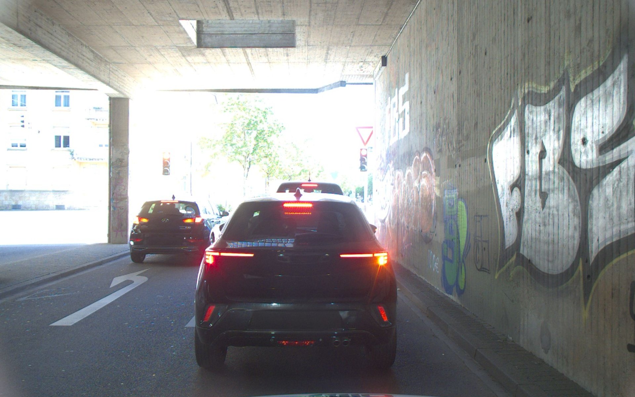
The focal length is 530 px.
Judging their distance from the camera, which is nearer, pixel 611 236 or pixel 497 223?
pixel 611 236

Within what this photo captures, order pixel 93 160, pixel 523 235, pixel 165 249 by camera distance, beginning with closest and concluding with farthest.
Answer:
pixel 523 235 < pixel 165 249 < pixel 93 160

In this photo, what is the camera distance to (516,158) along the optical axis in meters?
5.55

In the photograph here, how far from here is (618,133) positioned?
3.76 metres

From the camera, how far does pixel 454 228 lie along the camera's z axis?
25.2ft

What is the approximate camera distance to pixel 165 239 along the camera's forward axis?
11.4 metres

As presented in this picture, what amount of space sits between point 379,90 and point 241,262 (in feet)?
37.6

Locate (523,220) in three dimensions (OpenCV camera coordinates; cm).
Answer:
(202, 24, 537)

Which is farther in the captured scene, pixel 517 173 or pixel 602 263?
pixel 517 173

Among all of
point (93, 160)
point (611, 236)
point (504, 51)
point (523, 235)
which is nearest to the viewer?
point (611, 236)

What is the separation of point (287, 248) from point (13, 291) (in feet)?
19.0

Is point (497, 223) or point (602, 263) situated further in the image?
point (497, 223)

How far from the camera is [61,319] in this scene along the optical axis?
6526mm

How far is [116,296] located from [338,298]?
194 inches

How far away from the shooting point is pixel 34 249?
1479cm

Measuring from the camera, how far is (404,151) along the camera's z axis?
11.4 meters

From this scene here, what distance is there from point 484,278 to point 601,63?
3079 millimetres

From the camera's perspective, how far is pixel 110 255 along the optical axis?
41.5 feet

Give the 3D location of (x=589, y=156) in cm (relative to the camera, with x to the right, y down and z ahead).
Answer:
(205, -28, 412)

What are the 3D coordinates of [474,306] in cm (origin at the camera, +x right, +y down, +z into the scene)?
(197, 138, 693)

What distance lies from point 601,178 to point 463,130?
335cm

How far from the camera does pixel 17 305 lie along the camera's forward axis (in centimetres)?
722

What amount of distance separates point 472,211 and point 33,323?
218 inches
